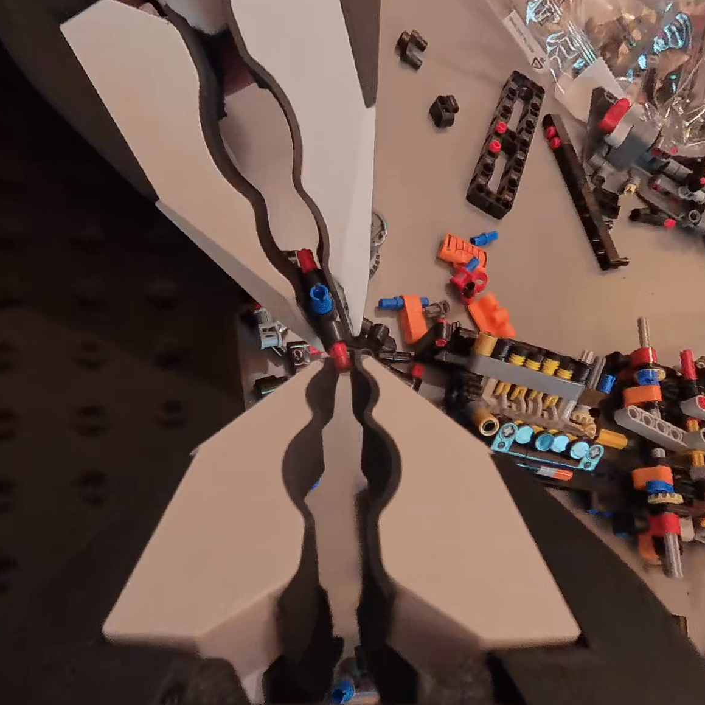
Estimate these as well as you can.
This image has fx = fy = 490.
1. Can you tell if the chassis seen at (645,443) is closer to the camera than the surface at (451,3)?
yep
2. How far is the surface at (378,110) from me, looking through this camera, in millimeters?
275 mm
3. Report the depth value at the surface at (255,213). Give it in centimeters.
13.8 cm
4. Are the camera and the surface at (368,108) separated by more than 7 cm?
yep
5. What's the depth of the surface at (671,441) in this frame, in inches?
8.8 in
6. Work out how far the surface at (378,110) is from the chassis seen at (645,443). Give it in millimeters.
217 mm
